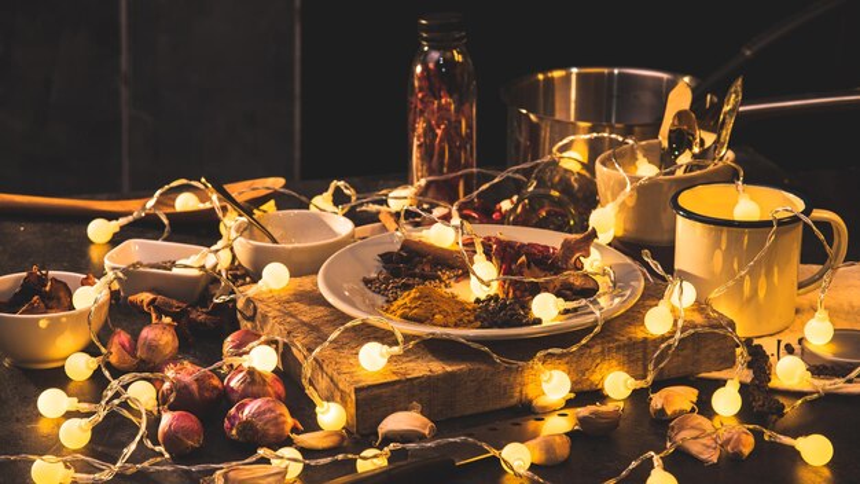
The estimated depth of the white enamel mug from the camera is 132cm.
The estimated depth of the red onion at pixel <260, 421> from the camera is 120cm.
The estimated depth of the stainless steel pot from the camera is 166cm.
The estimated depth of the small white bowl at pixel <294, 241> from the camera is 146cm.
